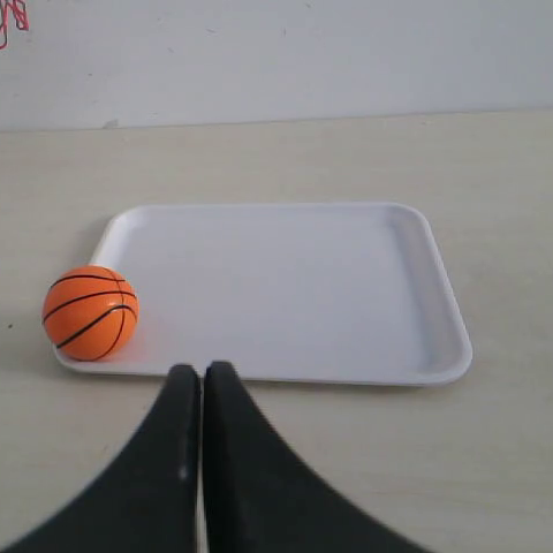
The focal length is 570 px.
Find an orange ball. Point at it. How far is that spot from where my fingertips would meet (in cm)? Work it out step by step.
Where the fingertips would meet: pixel (199, 404), depth ~ 12.0 cm
Orange ball: pixel (90, 312), depth ~ 33.8 cm
Forward = object depth - fingertip depth = 33.8 - 12.0 = 21.8 cm
Right of the fingertips ~ -6.6 cm
Down from the fingertips ~ 0.3 cm
Straight-line distance = sqrt(forward**2 + right**2 + down**2) = sqrt(21.8**2 + (-6.6)**2 + 0.3**2) = 22.8 cm
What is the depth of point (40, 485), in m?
0.304
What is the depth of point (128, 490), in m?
0.072
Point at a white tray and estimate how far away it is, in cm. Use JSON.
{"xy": [411, 289], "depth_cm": 39.2}
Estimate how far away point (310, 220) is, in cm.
47.2
